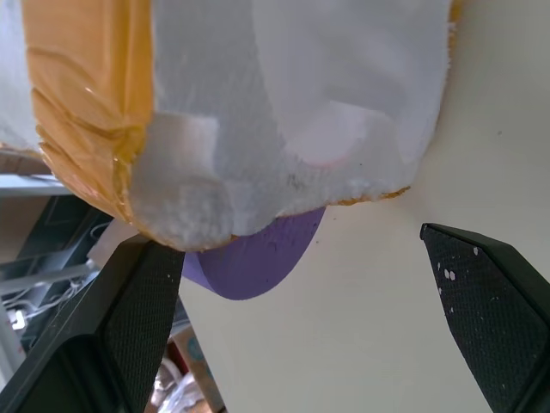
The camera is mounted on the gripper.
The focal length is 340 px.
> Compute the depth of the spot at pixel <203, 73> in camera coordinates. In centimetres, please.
6.6
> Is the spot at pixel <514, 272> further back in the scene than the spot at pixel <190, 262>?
Nope
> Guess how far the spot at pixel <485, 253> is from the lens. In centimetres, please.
7.5
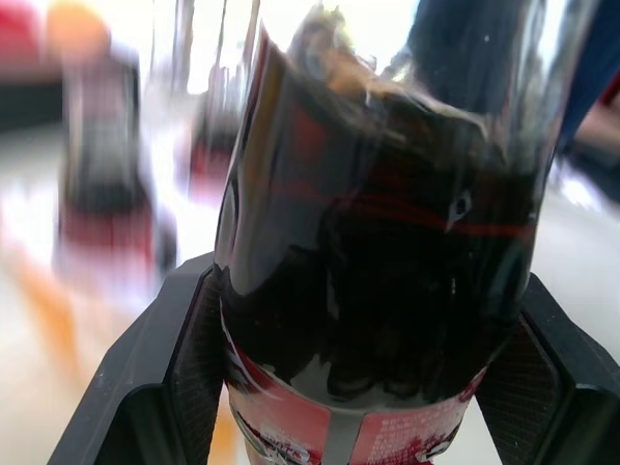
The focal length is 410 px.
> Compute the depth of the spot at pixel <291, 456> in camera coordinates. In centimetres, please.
7.2
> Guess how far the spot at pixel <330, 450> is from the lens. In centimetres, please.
6.7
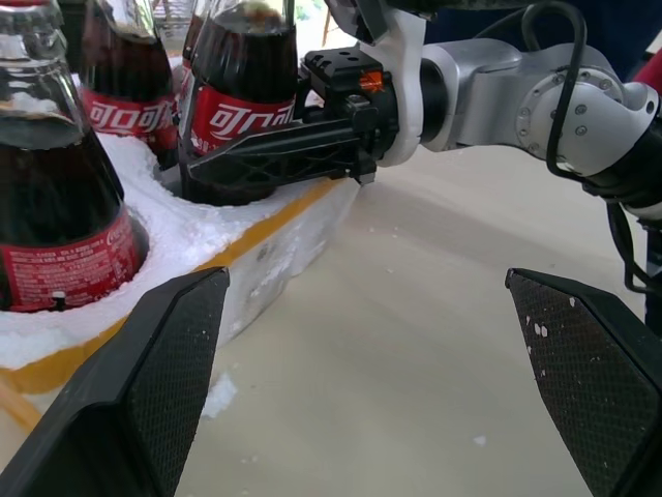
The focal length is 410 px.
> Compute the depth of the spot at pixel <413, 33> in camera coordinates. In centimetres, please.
19.5
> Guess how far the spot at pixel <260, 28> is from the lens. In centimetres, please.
17.7
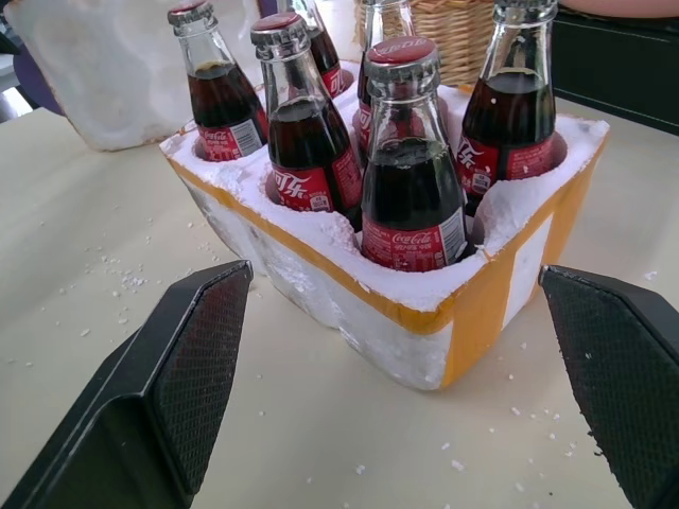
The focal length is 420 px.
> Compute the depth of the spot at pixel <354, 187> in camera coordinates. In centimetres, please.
24.1
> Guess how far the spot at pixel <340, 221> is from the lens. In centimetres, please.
21.8
